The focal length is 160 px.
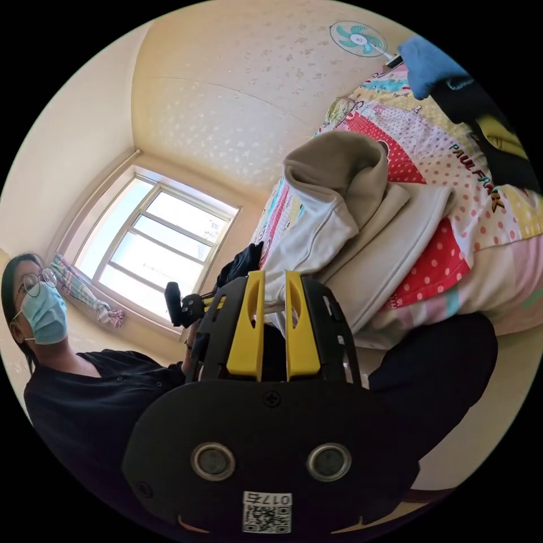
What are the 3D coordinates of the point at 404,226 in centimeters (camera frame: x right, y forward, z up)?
(16.9, 15.4, 6.4)

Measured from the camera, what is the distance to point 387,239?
0.173 metres

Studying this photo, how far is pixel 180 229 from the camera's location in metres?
1.715

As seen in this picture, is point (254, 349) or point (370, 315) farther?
point (370, 315)

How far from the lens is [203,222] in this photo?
1.882 m

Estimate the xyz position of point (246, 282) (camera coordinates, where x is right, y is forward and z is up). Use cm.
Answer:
(-1.6, 10.3, -0.4)

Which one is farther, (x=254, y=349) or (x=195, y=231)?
(x=195, y=231)

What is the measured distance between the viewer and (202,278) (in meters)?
1.609

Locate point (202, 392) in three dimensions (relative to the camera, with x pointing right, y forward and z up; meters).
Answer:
(-0.024, 0.044, -0.041)

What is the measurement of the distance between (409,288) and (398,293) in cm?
1.6

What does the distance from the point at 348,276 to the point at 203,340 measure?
0.212 meters

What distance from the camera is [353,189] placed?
209mm

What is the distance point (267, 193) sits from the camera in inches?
72.41

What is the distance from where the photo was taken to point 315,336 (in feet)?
0.233

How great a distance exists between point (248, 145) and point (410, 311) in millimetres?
1852

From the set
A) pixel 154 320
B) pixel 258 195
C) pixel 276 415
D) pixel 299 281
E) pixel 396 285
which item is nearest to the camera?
pixel 276 415

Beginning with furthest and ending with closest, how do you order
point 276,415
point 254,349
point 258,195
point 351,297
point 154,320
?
point 258,195 > point 154,320 > point 351,297 > point 254,349 > point 276,415

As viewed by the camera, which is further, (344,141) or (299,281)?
(344,141)

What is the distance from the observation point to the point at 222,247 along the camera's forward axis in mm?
1722

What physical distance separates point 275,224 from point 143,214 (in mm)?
1951

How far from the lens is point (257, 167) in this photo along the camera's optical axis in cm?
152.5

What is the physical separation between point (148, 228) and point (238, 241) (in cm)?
121.4
